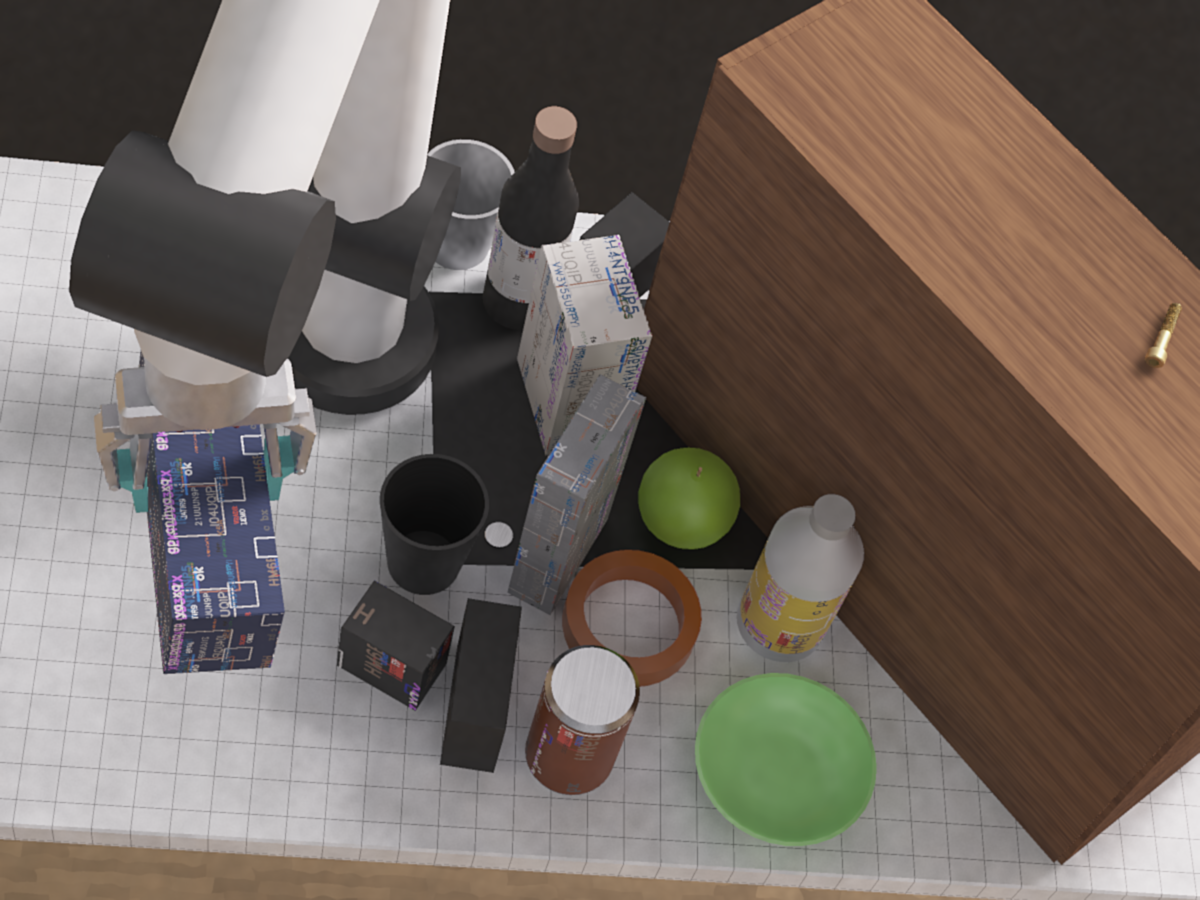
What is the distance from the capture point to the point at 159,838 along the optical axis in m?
1.587

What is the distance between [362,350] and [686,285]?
0.259 metres

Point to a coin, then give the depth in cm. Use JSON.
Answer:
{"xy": [498, 535], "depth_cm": 173.6}

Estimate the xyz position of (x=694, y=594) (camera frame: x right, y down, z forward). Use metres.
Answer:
(0.071, 0.109, 1.711)

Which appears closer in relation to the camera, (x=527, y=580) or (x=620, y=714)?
(x=620, y=714)

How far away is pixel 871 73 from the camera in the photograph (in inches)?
59.66

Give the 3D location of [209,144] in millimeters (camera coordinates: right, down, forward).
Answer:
(-209, -163, 1214)

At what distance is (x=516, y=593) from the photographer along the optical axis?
1708mm

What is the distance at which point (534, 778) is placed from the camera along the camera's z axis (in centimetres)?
164.4

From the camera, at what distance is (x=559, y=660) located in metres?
1.560

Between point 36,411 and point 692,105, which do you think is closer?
point 36,411

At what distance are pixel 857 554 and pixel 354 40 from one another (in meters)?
0.582

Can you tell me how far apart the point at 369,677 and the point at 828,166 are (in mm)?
504

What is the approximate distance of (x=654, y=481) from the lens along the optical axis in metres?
1.715

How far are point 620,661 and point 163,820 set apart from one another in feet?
1.114

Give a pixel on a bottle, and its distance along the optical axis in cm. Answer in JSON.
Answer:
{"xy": [801, 580], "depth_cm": 161.6}

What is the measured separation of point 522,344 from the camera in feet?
5.891

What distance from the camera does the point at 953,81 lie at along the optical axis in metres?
1.522
